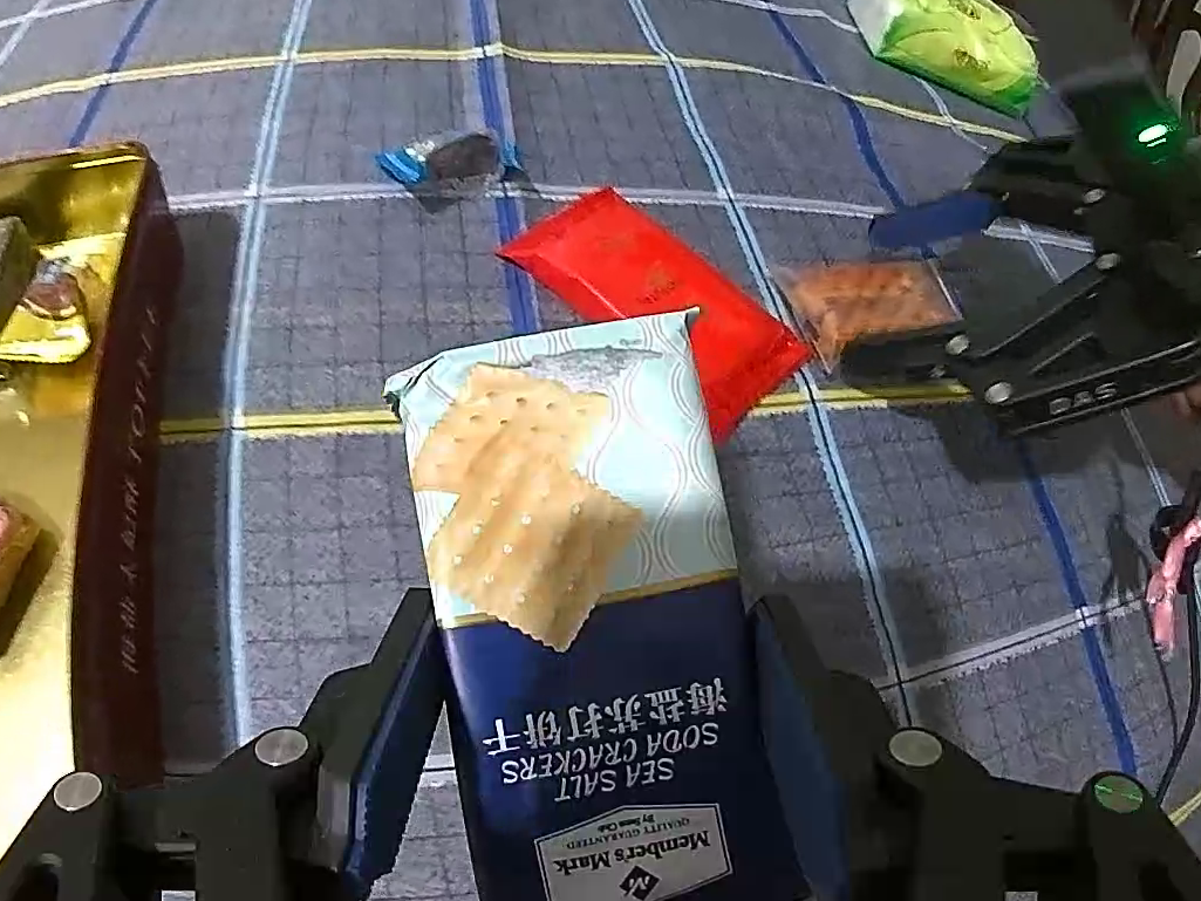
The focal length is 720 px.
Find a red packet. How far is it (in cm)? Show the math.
Location: (602, 254)
Edges: (553, 215), (764, 395)
Apparent size = sqrt((764 - 553)^2 + (395 - 215)^2) = 277 px
Physical size ≈ 10.7 cm
Distance = focal length * physical size / apparent size = 720 * 10.7 / 277 = 27.8 cm
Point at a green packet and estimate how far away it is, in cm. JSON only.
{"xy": [934, 27], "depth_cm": 40.7}
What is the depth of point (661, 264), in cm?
27.0
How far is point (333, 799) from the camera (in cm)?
6.7
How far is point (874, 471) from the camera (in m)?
0.257
